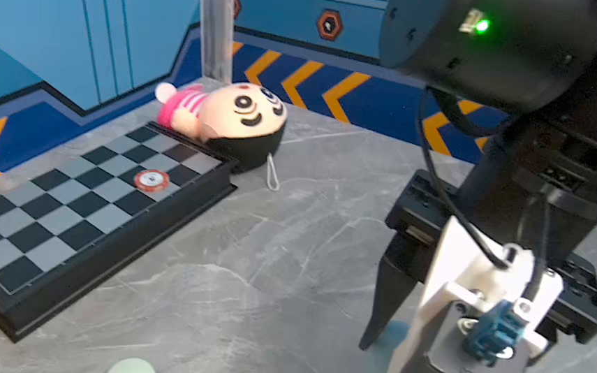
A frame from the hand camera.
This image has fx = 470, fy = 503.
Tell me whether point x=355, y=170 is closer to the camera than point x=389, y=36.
no
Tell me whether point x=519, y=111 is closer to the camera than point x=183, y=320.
yes
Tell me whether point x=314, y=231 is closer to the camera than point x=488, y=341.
no
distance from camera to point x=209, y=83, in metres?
0.875 m
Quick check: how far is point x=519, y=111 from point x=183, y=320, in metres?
0.306 m
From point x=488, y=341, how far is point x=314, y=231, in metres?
0.357 m
